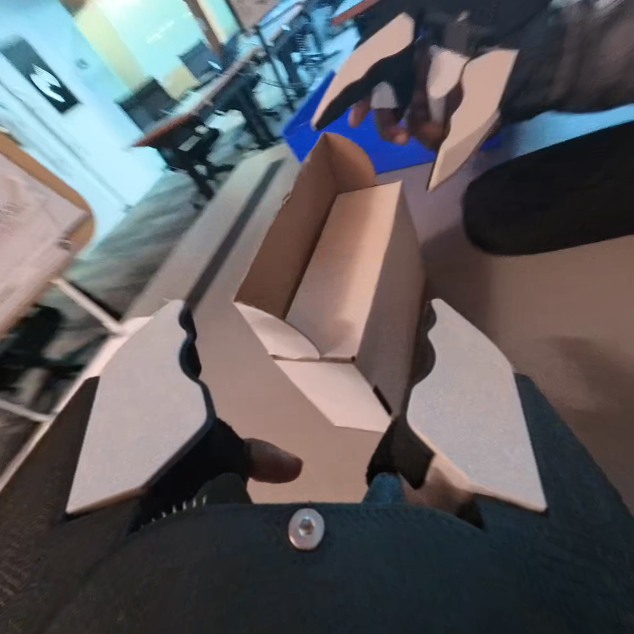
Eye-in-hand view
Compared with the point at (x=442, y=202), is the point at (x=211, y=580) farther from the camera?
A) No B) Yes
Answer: A
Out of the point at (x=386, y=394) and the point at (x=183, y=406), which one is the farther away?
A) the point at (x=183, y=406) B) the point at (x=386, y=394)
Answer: B
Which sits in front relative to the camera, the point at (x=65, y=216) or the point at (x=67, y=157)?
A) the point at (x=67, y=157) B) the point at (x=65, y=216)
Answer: B
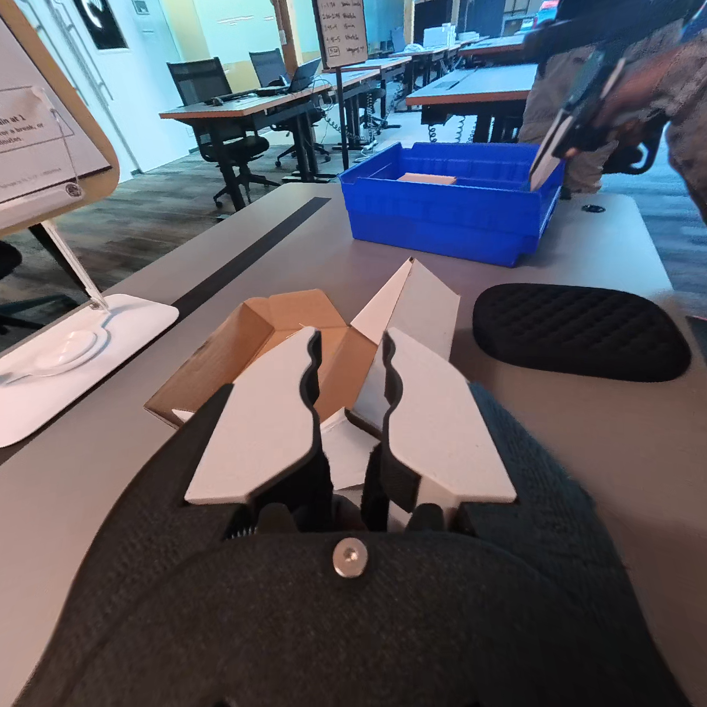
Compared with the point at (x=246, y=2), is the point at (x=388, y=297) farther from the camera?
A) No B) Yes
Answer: A
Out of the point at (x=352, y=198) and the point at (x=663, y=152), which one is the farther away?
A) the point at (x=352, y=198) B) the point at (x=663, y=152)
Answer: B
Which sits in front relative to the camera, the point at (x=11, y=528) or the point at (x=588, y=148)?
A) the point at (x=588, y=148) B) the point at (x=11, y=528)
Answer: B
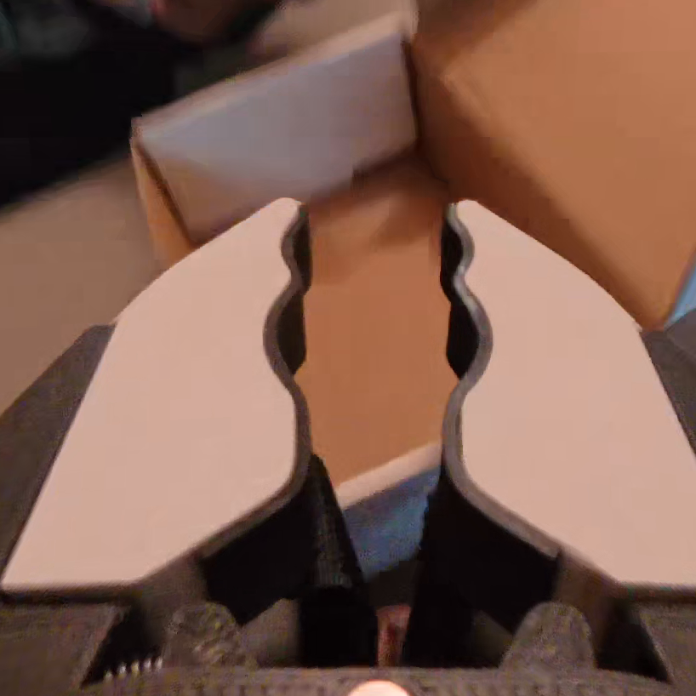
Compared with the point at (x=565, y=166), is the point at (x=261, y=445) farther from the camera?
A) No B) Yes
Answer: A
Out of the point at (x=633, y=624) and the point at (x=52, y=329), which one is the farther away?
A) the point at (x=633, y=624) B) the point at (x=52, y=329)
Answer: B
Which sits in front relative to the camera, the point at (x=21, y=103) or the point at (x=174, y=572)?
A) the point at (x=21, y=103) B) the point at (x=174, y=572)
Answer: B
